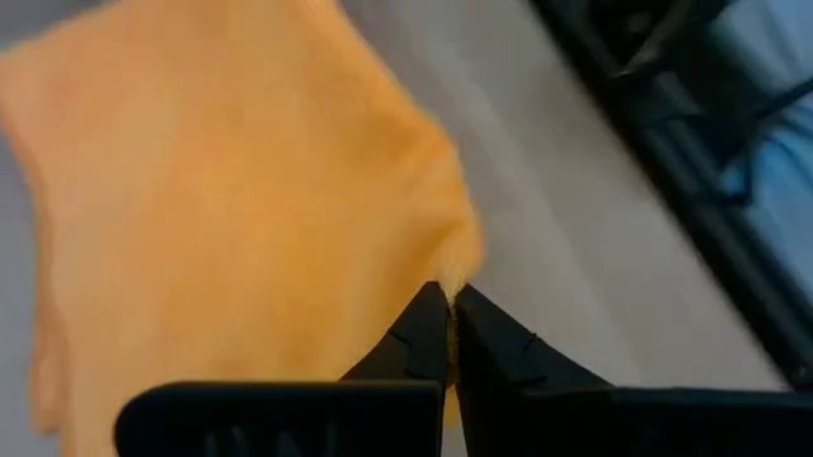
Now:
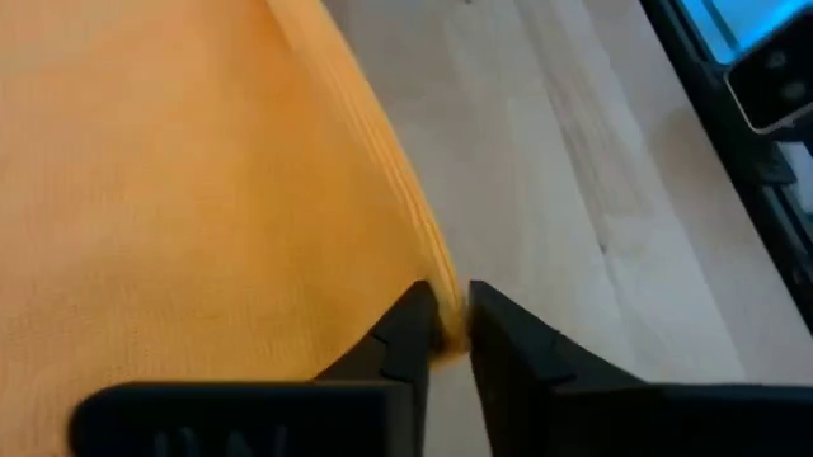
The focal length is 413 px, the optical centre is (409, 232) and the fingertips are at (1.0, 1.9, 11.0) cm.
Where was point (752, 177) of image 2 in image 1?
[634, 119]
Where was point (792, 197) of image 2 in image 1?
[677, 132]
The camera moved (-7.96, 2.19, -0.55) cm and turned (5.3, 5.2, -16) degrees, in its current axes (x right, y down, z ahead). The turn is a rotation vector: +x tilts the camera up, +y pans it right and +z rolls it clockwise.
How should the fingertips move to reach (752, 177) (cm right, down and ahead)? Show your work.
In image 1: (634, 119)
Lens distortion: small
Corrected for the turn = (634, 119) rotated by (-5.3, -5.2, 16) degrees = (601, 220)
Shift in x = 601 − 752 = -151 px
Pixels from centre = 601 − 409 = 192 px
Depth = (focal length × move right − pixels from centre × move ahead) / shift = (413 × (-7.96) − 192 × (-0.55)) / (-151) = (-3287.48 − (-105.6)) / (-151) = -3181.88 / (-151) = 21.1 cm
Right of the camera ≈ 17.8 cm
Down from the camera ≈ -2.9 cm
Offset = (right, down, depth) − fingertips = (17.8, -2.9, 21.1) − (1.0, 1.9, 11.0) = (16.8, -4.8, 10.1) cm
Between the fingers? no
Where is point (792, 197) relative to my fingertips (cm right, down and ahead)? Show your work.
In image 1: (677, 132)
Lens distortion: small
Corrected for the turn = (677, 132) rotated by (-5.3, -5.2, 16) degrees = (635, 243)
Shift in x = 635 − 792 = -157 px
Pixels from centre = 635 − 409 = 226 px
Depth = (focal length × move right − pixels from centre × move ahead) / shift = (413 × (-7.96) − 226 × (-0.55)) / (-157) = (-3287.48 − (-124.3)) / (-157) = -3163.18 / (-157) = 20.1 cm
Right of the camera ≈ 18.9 cm
Down from the camera ≈ -1.7 cm
Offset = (right, down, depth) − fingertips = (18.9, -1.7, 20.1) − (1.0, 1.9, 11.0) = (17.9, -3.6, 9.1) cm
Between the fingers? no
